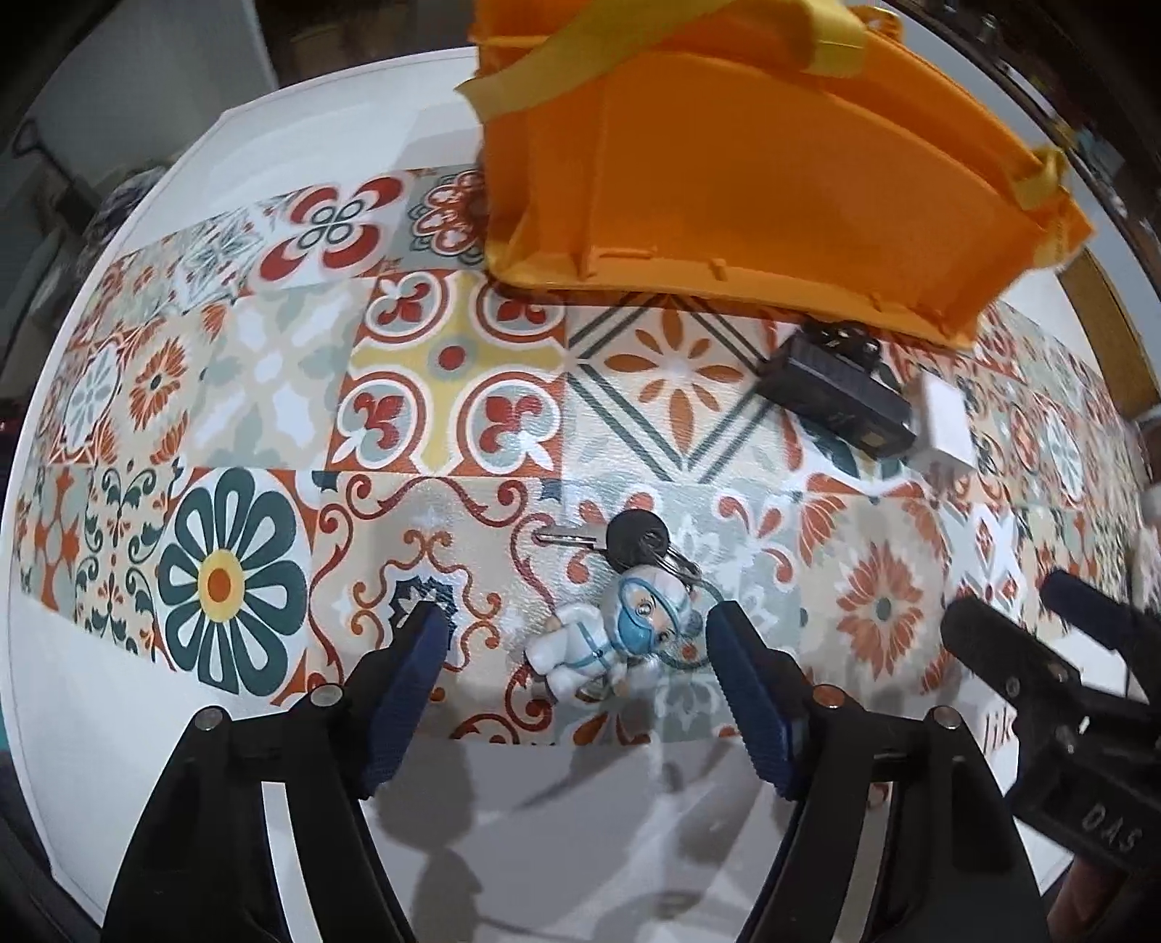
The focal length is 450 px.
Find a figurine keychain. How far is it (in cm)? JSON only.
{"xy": [646, 607], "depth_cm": 12.4}
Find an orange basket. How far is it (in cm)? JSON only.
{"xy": [771, 151], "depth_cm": 10.8}
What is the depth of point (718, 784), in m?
0.132
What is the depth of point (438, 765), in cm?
12.8
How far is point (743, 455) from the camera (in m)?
0.168
